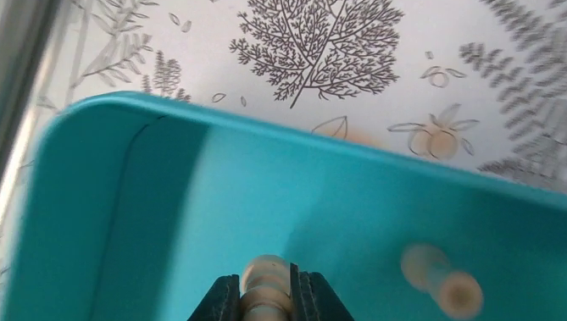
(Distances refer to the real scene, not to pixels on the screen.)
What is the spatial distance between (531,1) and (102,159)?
16.3cm

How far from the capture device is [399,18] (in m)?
0.14

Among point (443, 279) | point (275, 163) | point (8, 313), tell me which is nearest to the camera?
point (8, 313)

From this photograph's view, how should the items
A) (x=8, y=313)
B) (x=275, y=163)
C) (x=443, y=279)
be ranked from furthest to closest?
(x=275, y=163) → (x=443, y=279) → (x=8, y=313)

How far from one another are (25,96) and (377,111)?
13.9 cm

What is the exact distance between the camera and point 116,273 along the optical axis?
138 mm

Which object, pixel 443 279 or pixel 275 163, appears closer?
pixel 443 279

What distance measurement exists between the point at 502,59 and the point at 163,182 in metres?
0.14

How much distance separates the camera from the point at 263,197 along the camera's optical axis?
13.8 centimetres

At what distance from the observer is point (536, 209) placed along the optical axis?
0.14 m

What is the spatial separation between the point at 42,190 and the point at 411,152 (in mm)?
121

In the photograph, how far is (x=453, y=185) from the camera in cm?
13.8

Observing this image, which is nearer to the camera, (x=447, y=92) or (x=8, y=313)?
(x=8, y=313)

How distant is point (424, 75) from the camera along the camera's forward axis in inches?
5.48

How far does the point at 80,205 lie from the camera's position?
109 mm

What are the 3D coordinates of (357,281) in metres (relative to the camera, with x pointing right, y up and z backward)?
(0.028, -0.046, -0.139)

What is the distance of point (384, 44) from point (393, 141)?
0.04m

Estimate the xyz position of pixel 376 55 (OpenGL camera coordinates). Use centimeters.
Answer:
(3.5, 3.9, -13.9)

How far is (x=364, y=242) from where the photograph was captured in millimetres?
138

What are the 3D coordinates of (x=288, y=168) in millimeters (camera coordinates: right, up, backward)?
(2, -3, -137)

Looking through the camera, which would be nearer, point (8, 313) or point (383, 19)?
point (8, 313)

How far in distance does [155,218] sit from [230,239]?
30 millimetres

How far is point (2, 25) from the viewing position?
0.14m
